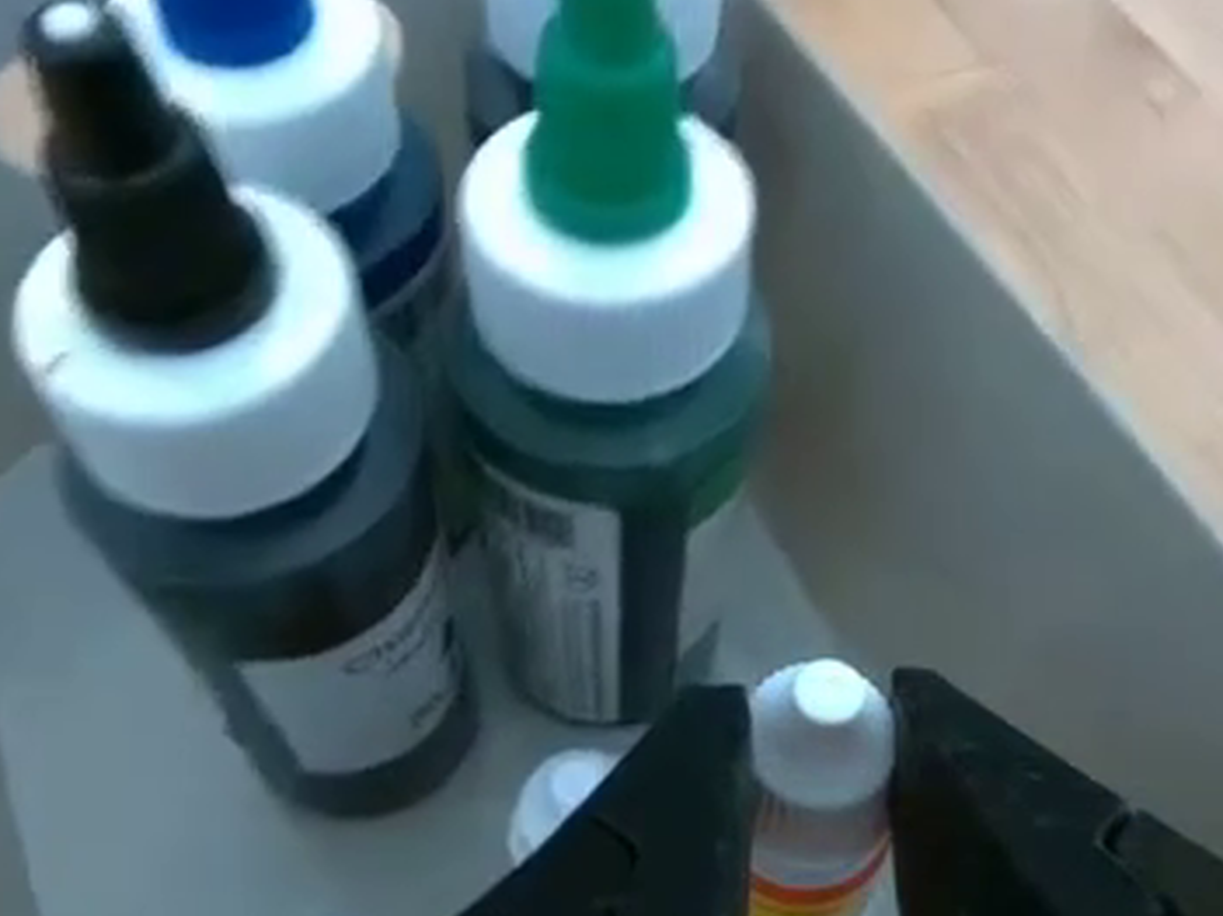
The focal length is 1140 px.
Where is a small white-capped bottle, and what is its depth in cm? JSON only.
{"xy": [820, 708], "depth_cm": 9.5}
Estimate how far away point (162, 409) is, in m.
0.089
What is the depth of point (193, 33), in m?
0.103
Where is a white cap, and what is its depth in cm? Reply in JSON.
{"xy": [207, 430], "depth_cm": 9.1}
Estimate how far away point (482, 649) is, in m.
0.182
